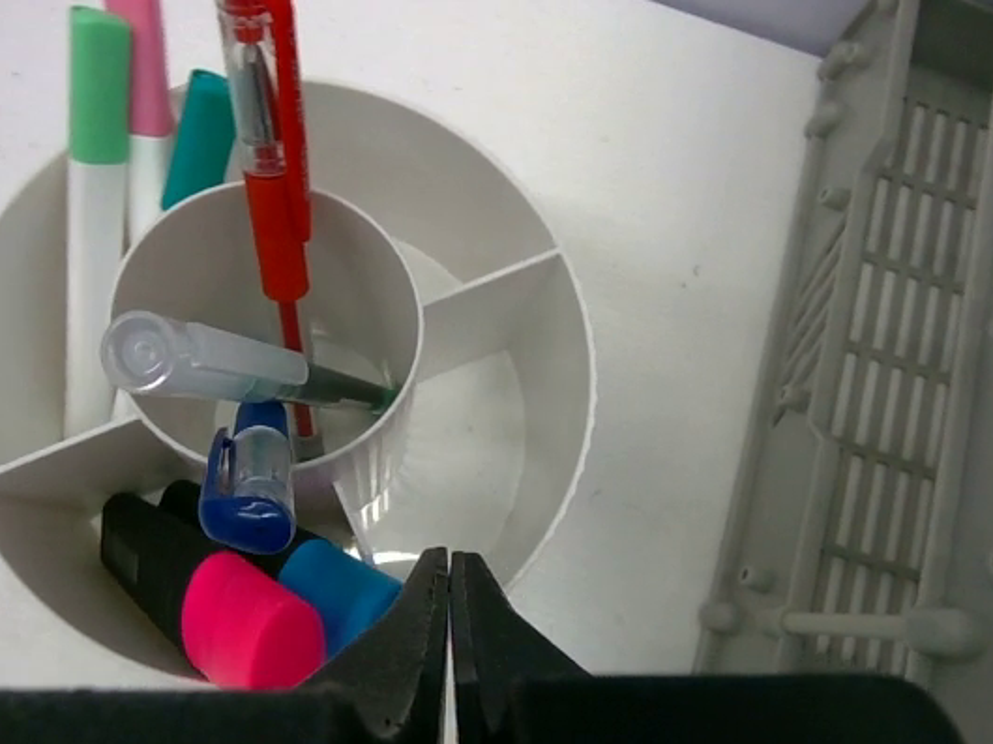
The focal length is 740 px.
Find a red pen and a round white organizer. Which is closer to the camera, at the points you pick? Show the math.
Red pen: at (253, 27), depth ≈ 12.6 cm
Round white organizer: at (499, 426), depth ≈ 26.4 cm
Depths: 12.6 < 26.4
Answer: red pen
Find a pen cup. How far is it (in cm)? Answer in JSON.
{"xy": [192, 270], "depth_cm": 16.2}
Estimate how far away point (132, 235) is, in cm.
17.5
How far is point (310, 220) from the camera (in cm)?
15.4
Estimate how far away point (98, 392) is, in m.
0.177
